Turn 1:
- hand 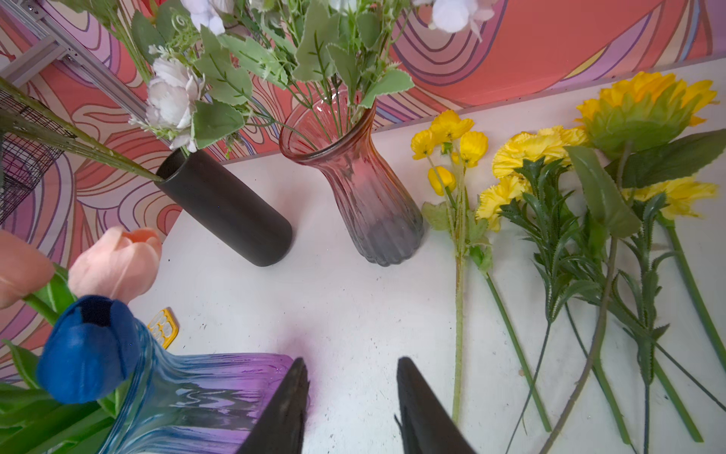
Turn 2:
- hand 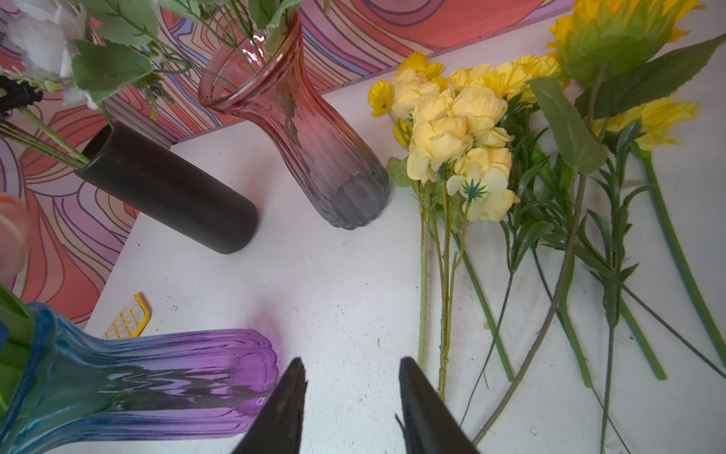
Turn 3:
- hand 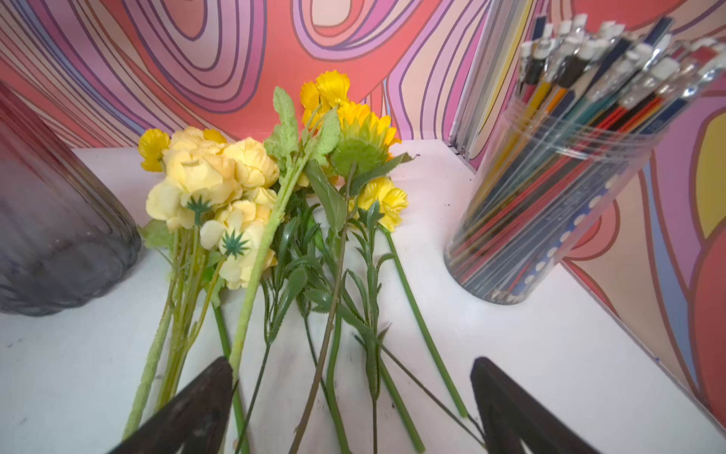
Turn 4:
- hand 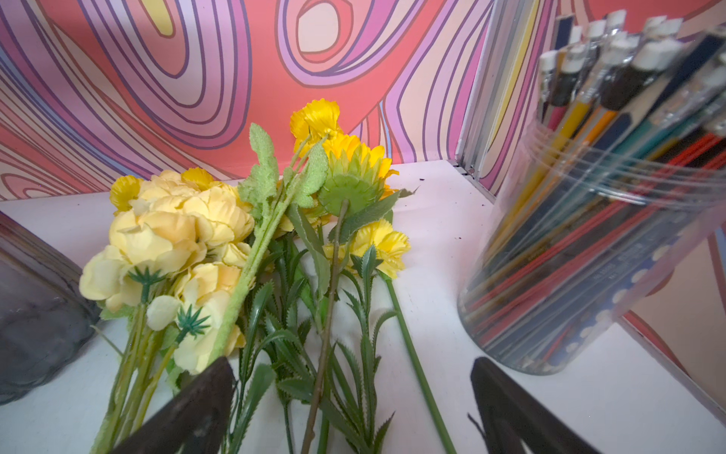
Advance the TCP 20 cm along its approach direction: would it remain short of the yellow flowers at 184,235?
no
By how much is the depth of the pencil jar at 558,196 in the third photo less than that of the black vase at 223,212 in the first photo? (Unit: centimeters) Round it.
23 cm
